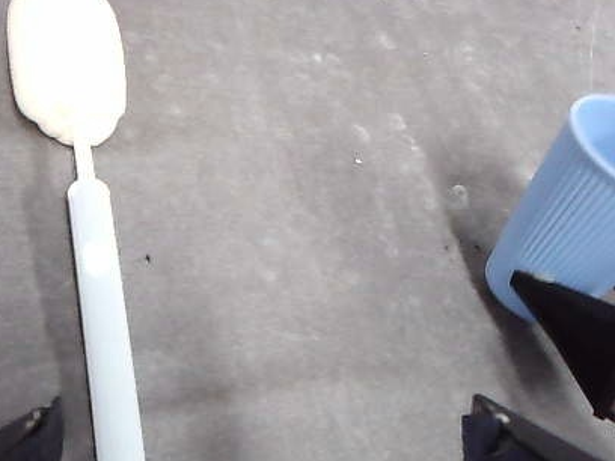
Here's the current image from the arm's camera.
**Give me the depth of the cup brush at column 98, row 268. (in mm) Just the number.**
292

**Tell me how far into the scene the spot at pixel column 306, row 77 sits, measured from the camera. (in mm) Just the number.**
467

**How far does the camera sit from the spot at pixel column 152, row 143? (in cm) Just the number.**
37.6

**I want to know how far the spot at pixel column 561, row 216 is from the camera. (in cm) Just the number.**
34.5

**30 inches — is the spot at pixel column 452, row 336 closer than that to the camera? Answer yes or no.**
yes

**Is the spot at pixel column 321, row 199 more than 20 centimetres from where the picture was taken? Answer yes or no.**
yes

